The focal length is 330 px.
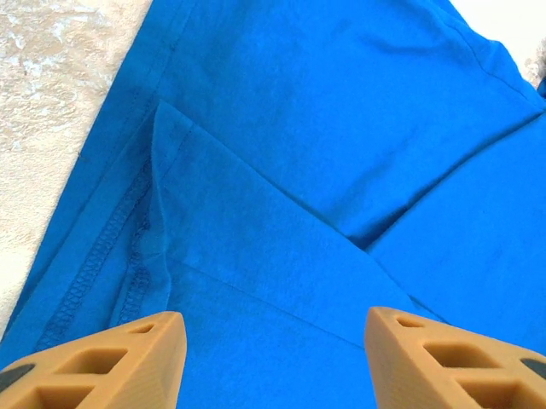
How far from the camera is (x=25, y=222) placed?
0.139 metres

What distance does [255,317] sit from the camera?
18.1 cm

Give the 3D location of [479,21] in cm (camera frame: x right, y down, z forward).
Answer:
(18.0, -15.5, 28.2)

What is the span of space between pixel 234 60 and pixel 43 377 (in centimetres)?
16.2

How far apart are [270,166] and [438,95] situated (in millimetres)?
153

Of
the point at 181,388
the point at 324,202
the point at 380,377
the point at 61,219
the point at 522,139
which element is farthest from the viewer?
the point at 522,139

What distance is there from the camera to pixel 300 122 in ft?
0.643

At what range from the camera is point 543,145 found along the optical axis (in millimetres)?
309

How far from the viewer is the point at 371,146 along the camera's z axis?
0.219 m

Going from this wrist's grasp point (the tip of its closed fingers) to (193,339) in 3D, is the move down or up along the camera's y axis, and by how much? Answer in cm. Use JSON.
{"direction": "down", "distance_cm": 3.5}

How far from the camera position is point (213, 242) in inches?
6.80

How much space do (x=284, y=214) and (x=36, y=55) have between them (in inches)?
5.44

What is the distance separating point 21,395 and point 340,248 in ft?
0.566

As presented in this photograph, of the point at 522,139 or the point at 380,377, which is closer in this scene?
the point at 380,377

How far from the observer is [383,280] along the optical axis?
8.69 inches

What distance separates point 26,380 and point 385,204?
20.6cm

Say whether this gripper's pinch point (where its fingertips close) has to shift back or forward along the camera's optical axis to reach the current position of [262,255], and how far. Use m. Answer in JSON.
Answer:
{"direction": "forward", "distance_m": 0.090}

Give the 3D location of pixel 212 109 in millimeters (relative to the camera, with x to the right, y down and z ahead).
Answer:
(-30, -48, 173)

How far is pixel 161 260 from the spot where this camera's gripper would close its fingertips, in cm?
8.5

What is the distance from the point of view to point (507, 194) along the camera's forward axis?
285 mm

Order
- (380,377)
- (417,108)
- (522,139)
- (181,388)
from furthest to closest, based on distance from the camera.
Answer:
(522,139), (417,108), (181,388), (380,377)

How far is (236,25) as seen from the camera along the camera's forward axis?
178mm

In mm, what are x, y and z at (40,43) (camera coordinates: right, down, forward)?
(-99, -69, 142)

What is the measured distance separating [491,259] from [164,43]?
29.2 centimetres

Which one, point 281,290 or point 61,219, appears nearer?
point 61,219

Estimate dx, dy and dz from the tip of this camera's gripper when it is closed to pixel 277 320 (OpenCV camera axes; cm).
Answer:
(0.4, 3.2, 9.3)

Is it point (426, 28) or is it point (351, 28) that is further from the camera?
point (426, 28)
